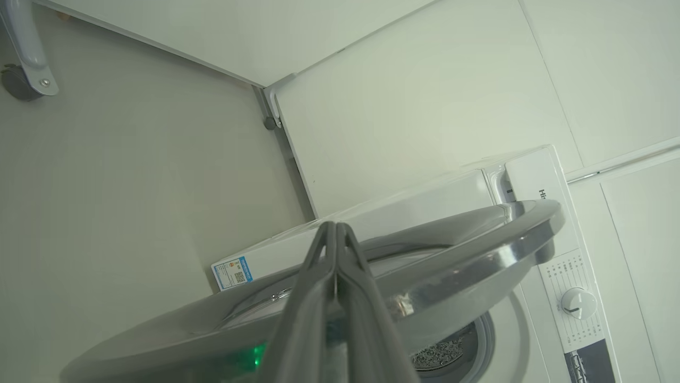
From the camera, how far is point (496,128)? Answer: 644 mm
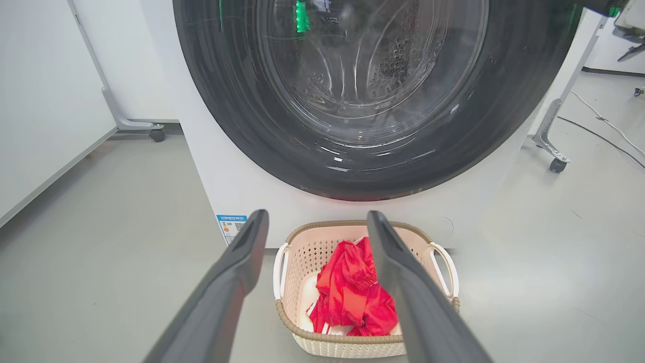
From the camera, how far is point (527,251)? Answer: 614 mm
